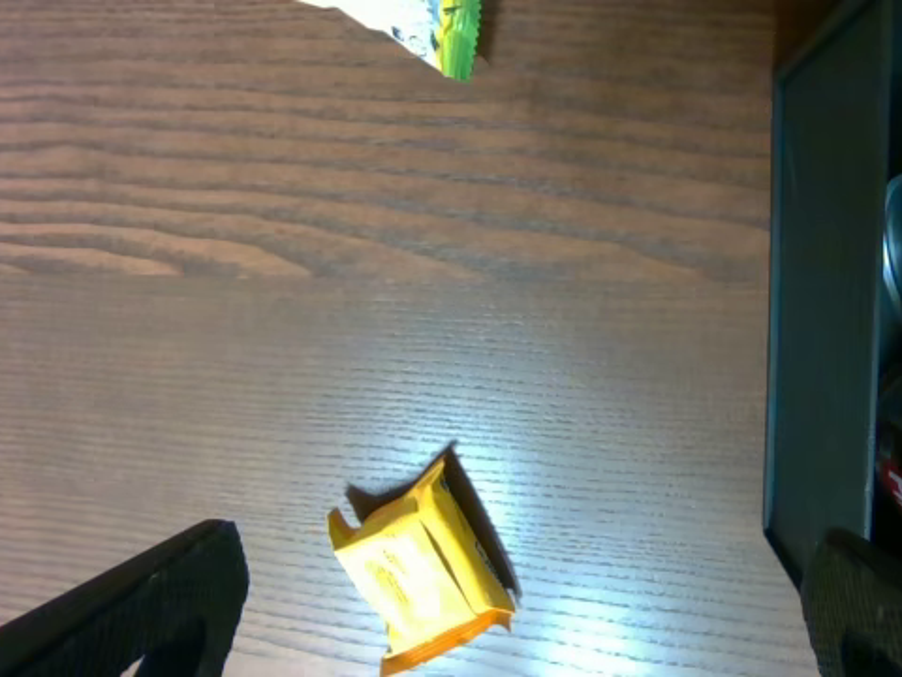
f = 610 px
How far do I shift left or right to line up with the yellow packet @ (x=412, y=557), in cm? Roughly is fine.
Left by 4 centimetres

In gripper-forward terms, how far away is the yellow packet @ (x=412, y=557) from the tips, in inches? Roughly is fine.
About 4 inches

